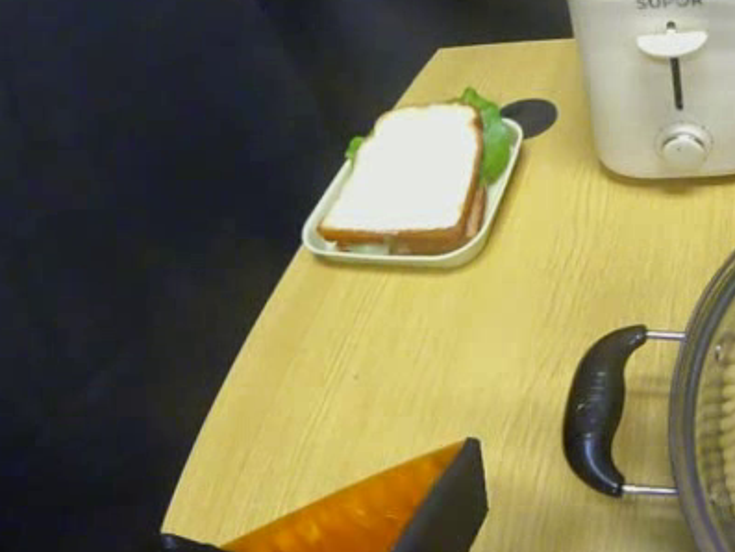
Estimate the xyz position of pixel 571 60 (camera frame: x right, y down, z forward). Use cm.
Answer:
(15.4, -19.7, 42.5)

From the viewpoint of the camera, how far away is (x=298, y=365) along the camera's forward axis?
315 mm

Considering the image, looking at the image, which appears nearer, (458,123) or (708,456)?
(708,456)

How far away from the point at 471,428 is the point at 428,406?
2.5 centimetres

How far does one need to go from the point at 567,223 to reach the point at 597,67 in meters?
0.097

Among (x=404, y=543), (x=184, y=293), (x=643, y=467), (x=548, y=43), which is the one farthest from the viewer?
(x=184, y=293)

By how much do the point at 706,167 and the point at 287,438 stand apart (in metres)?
0.276

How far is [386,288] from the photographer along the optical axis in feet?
1.075

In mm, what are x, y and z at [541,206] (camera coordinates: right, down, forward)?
(98, -45, 323)

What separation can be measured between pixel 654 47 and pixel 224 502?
33.0 cm

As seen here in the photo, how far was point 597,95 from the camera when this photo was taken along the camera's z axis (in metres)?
0.281

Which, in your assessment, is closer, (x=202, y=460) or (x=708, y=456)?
(x=708, y=456)

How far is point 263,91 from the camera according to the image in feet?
2.126

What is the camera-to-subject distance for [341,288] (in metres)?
0.341

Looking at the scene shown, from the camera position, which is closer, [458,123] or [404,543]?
[404,543]

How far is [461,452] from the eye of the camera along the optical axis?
0.144 metres

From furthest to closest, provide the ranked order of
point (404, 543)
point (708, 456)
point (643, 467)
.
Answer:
point (643, 467)
point (708, 456)
point (404, 543)

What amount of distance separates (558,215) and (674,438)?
18.9 cm

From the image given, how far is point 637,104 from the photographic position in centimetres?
26.8

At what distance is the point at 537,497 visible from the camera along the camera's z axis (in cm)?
21.9

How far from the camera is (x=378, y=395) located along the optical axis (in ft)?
0.932

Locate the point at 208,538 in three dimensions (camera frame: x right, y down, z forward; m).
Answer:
(-0.096, 0.144, 0.268)

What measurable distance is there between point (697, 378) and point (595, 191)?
0.600 ft
